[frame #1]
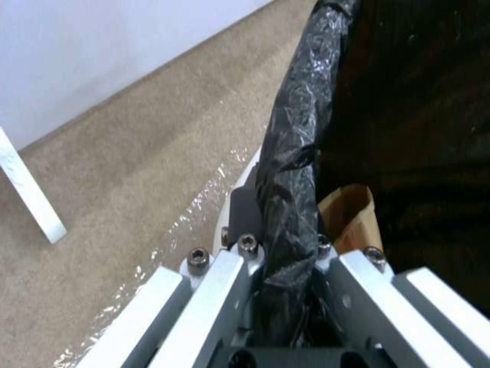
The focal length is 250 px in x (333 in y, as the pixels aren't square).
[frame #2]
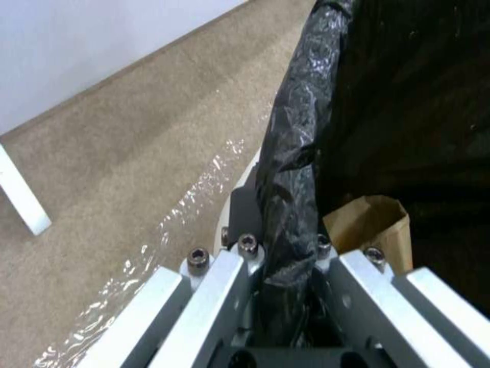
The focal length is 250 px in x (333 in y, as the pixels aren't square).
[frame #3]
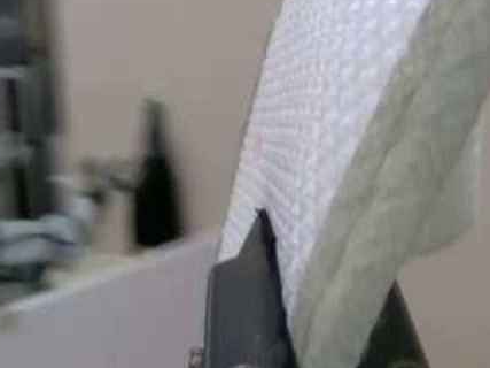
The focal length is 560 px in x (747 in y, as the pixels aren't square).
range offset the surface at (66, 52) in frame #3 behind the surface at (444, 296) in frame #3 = 0.85 m.
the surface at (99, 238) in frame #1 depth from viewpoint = 0.42 m.
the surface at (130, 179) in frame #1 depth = 0.47 m.
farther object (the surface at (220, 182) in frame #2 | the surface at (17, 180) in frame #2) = The surface at (220, 182) in frame #2.
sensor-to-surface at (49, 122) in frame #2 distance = 0.44 m.
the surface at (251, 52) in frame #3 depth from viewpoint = 1.56 m.
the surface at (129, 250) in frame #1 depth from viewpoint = 0.42 m.
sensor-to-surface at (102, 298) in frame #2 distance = 0.37 m.
